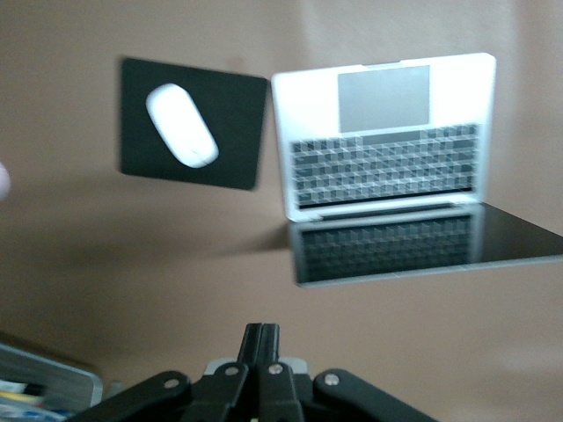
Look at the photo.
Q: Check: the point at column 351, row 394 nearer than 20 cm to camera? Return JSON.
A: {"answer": true}
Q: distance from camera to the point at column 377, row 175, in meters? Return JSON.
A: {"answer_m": 0.505}
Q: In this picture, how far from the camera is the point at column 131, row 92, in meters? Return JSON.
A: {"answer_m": 0.465}
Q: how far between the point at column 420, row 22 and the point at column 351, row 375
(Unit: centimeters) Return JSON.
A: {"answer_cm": 48.4}
